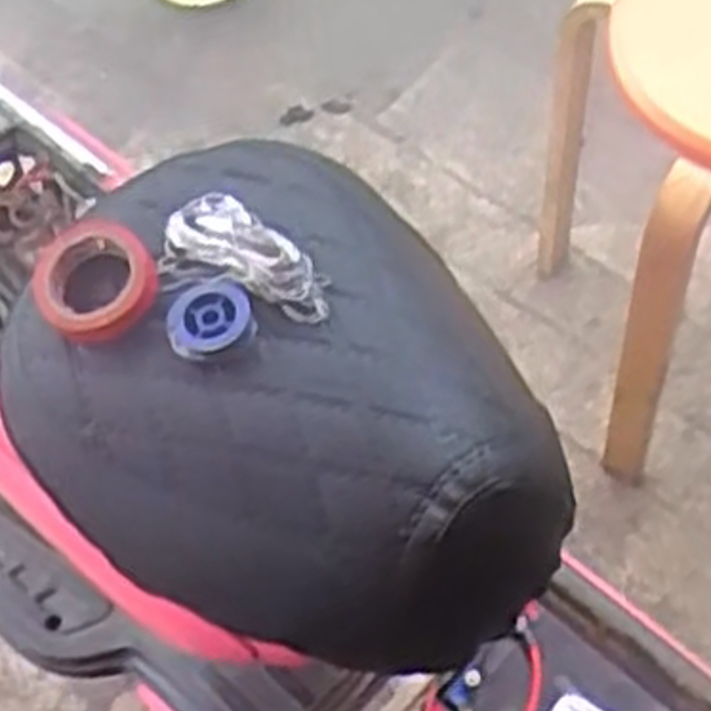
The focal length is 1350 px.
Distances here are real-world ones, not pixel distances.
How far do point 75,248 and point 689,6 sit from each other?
766 mm

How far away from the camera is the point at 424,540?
577 millimetres

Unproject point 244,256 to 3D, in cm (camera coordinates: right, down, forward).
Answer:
(-5.2, -4.7, 64.0)

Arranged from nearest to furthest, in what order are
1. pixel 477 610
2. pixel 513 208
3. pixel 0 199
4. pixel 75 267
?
pixel 477 610 → pixel 75 267 → pixel 0 199 → pixel 513 208

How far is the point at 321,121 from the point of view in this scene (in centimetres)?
172.9

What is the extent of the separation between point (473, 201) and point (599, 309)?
231 millimetres

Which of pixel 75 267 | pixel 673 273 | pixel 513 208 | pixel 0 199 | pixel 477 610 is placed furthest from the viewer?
pixel 513 208

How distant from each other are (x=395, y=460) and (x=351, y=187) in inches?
7.29

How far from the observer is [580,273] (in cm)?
152.9

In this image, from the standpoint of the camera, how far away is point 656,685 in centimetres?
94.1

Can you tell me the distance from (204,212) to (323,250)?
0.06 meters

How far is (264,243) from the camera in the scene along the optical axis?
0.64m

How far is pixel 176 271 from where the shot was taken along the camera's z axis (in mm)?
650

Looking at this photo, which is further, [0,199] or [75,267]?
[0,199]

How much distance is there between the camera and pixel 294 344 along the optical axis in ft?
2.05

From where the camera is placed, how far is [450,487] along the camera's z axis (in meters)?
0.58

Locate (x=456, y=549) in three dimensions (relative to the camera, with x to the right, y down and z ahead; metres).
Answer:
(0.043, 0.083, 0.578)

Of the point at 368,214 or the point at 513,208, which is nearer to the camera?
the point at 368,214

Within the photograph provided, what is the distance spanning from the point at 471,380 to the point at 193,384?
5.06 inches

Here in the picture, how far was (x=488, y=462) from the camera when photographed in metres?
0.59

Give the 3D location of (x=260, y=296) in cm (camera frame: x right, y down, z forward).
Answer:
(-4.5, -2.8, 63.4)

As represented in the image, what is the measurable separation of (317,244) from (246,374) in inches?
3.24
